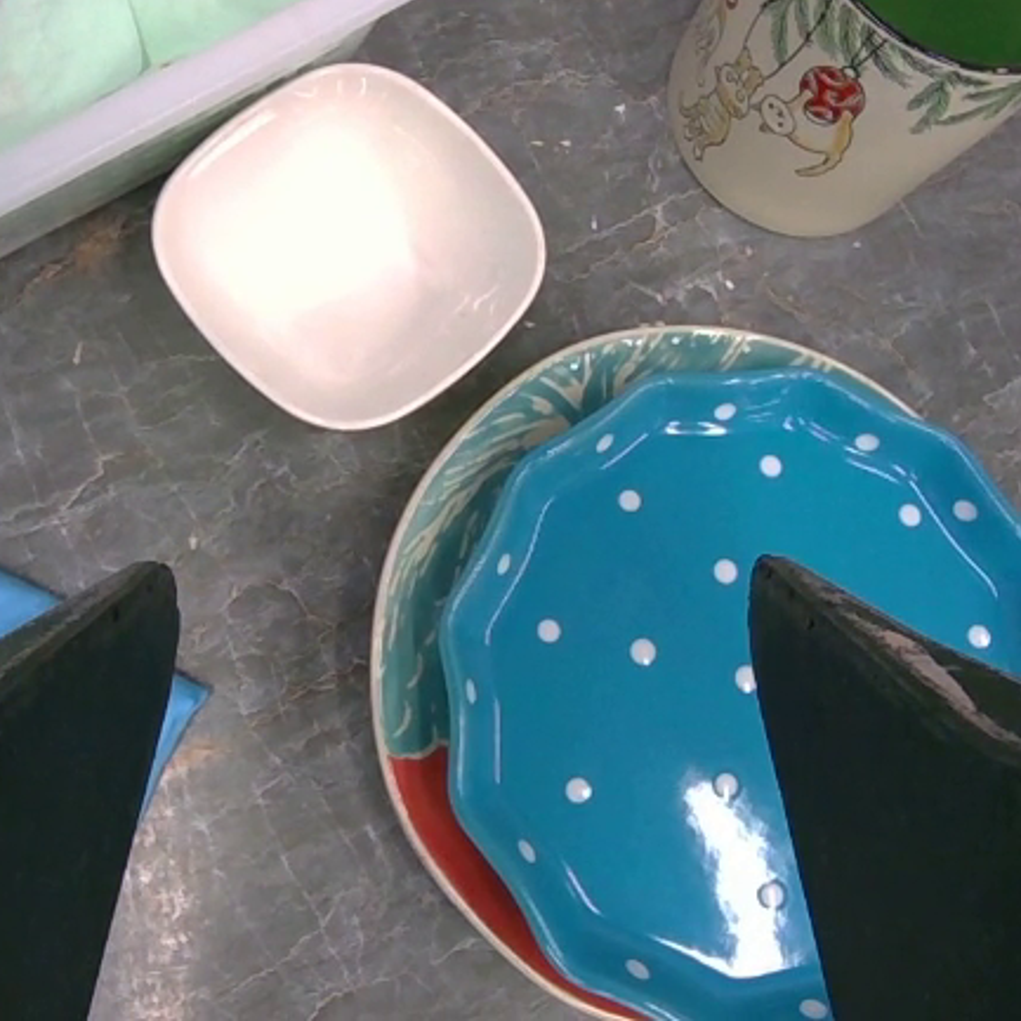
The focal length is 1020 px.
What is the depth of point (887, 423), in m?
0.324
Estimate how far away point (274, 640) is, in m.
0.319
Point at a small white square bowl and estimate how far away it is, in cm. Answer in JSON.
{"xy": [347, 236], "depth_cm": 32.9}
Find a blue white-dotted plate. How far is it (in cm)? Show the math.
Pixel: (729, 468)
Endpoints: (528, 916), (931, 426)
Size in the image = √((931 − 528)² + (916 − 426)²) = 634 px
Physical size ≈ 19.3 cm
Depth = focal length × physical size ÷ size in the image = 1020 × 19.3 ÷ 634 = 31.1 cm
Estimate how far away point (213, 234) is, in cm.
30.6
